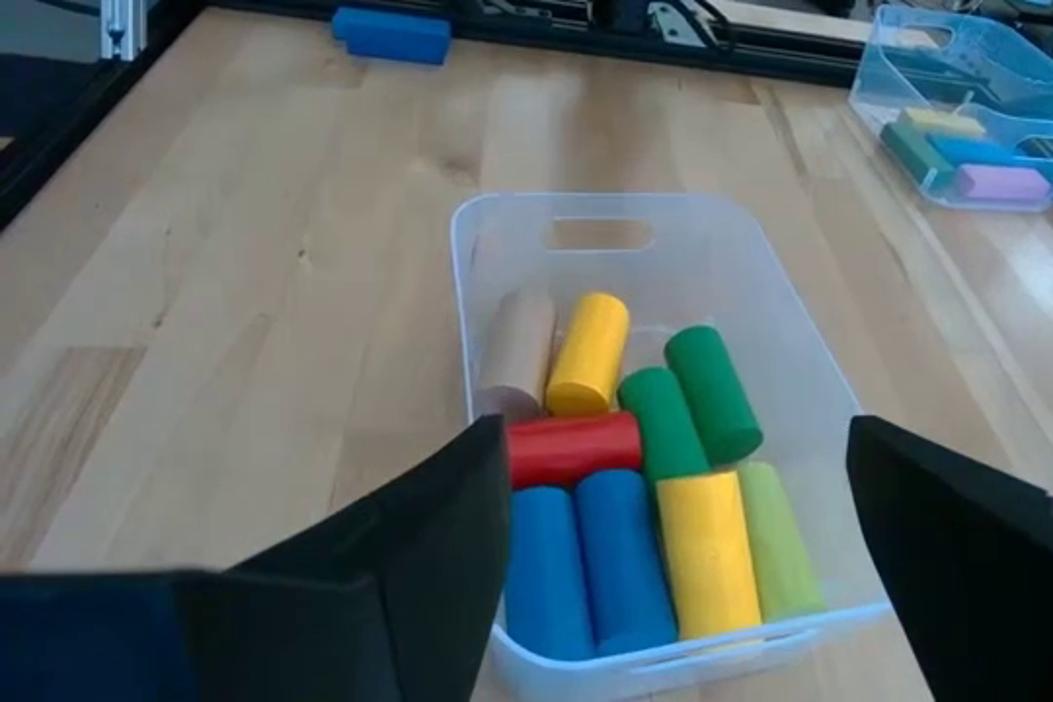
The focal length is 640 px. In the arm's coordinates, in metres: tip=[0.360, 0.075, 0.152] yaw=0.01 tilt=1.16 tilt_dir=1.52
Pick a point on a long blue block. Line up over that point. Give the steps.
Long blue block: at (630, 601)
Where the gripper would land: (614, 656)
Error right in the image ≈ 0.009 m
Error up in the image ≈ 0.028 m
Image right, in the arm's axes = (cos(yaw), sin(yaw)) = (cos(0.01), sin(0.01)) = (1.000, 0.010)
Image up, in the arm's axes = (-sin(yaw), cos(yaw)) = (-0.010, 1.000)
Move = error right × image right + error up × image up = 0.009 × (1.000, 0.010) + 0.028 × (-0.010, 1.000) = (0.009, 0.028) m
Target = tip + move = (0.360, 0.075) + (0.009, 0.028) = (0.369, 0.103) m
Distance to move = √(0.009² + 0.028²) = 0.029 m
Lined up before the move (within 0.02 m)? 0.029 ≥ 0.02, so no
